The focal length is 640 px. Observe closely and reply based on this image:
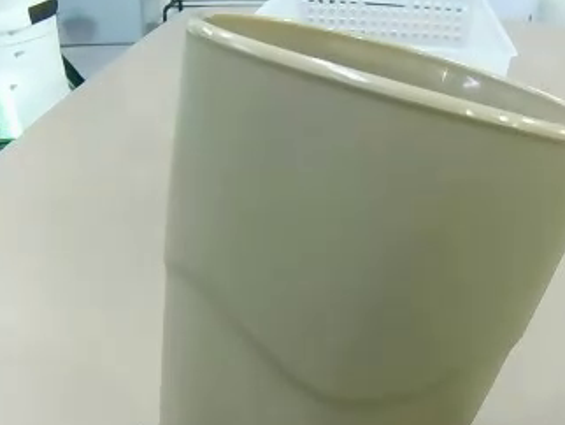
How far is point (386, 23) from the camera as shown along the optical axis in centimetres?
69.5

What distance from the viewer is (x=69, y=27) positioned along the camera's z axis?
3.727m

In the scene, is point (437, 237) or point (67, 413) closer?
point (437, 237)

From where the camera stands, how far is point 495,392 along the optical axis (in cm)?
25.4

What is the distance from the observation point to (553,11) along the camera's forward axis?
3493 millimetres

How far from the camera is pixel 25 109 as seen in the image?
80.2 cm

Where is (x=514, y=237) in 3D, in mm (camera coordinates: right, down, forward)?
(32, 3, 85)

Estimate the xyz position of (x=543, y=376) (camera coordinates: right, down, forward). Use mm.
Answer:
(116, 72, 261)

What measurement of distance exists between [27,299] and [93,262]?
4.5cm

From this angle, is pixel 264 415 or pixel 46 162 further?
pixel 46 162

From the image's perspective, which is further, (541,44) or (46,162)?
(541,44)

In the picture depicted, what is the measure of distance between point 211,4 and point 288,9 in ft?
11.713

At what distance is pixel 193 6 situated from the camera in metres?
4.019

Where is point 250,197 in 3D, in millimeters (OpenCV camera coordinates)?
(-4, -2, 87)

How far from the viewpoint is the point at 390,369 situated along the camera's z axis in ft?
0.310

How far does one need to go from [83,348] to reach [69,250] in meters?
0.091

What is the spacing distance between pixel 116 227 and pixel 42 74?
0.517 metres

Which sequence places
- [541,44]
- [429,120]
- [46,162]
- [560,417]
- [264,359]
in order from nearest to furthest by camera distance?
[429,120] → [264,359] → [560,417] → [46,162] → [541,44]

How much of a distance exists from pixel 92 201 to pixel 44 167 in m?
0.080

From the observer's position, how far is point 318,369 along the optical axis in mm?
96

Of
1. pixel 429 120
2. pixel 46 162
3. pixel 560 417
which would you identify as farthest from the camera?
pixel 46 162

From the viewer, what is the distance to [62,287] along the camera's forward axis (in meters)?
0.331
